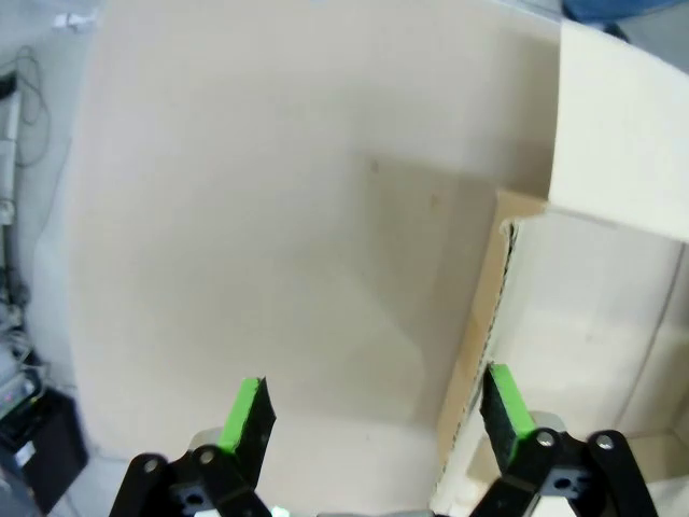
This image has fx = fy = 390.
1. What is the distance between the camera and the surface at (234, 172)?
roughly 0.32 m
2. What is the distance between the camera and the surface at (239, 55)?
roughly 0.29 m
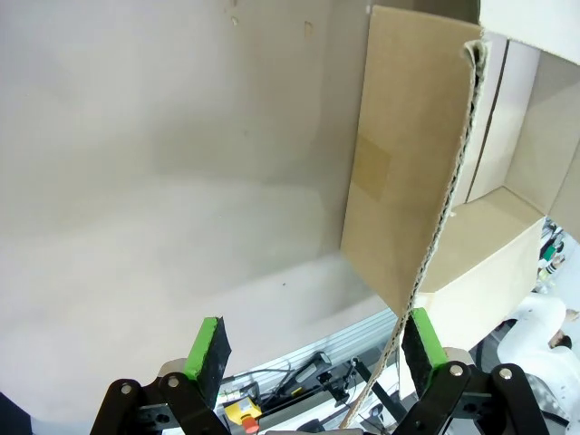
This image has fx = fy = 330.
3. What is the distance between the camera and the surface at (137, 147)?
roughly 0.19 m
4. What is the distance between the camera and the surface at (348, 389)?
roughly 0.88 m
